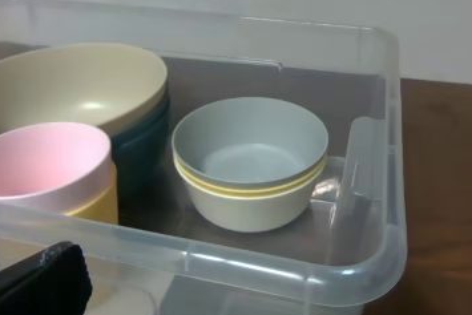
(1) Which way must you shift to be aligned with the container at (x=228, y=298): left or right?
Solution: Left, I think.
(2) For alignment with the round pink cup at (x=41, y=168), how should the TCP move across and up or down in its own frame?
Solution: You'd move 148 mm left and 59 mm down.
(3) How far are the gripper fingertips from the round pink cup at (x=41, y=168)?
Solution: roughly 220 mm
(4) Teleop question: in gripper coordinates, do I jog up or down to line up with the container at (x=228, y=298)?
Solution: Move down.
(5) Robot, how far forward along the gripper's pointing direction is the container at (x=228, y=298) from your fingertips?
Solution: Approx. 48 mm.
